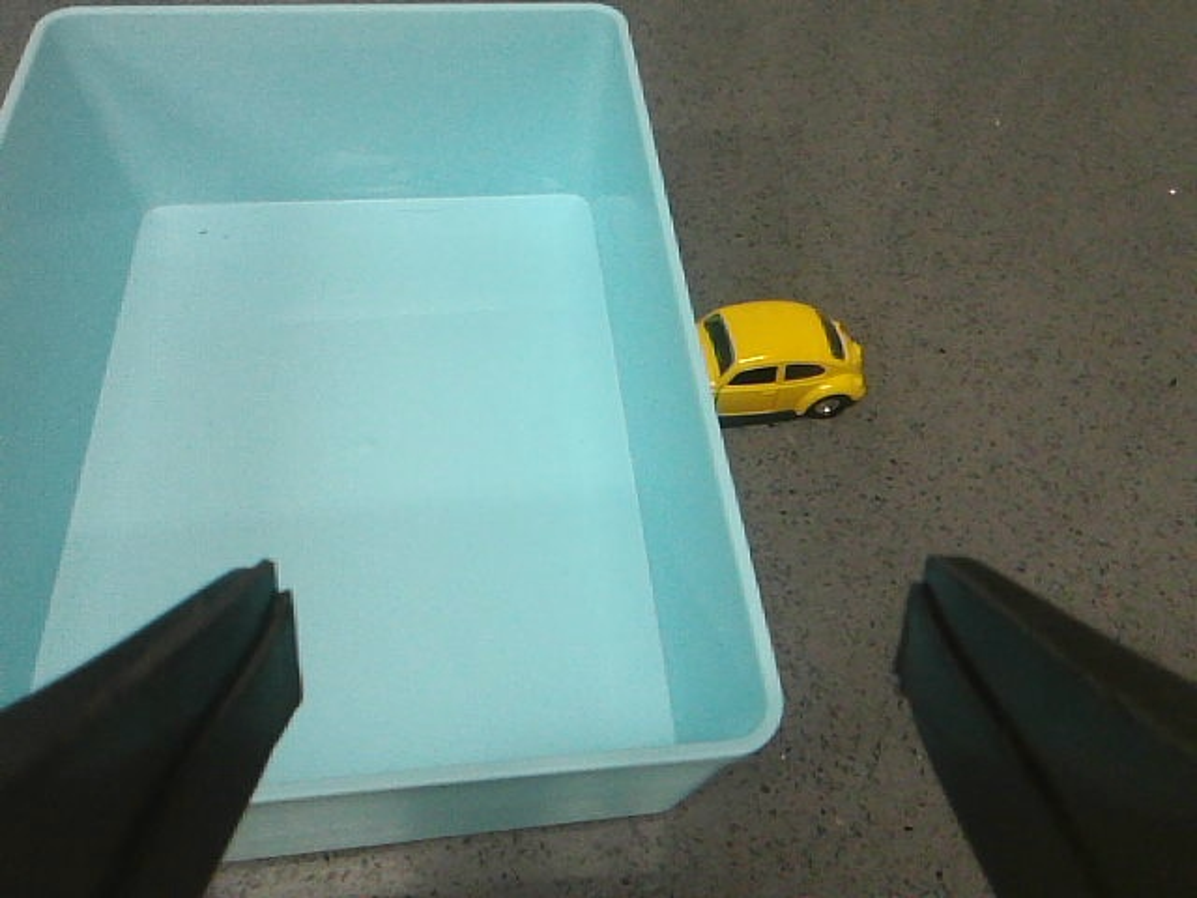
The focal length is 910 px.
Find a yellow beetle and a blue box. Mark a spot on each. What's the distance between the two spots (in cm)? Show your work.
Yellow beetle: pixel (778, 356), depth ≈ 37.3 cm
Blue box: pixel (346, 307), depth ≈ 41.8 cm
Offset across the image ≈ 19.0 cm
Depth offset = 41.8 − 37.3 = 4.5 cm
Straight-line distance = √(offset across the image² + depth offset²) = √(19.0² + 4.5²) = 19.5 cm
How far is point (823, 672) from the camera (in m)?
0.337
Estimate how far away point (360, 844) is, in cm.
28.9
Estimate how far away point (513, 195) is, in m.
0.467
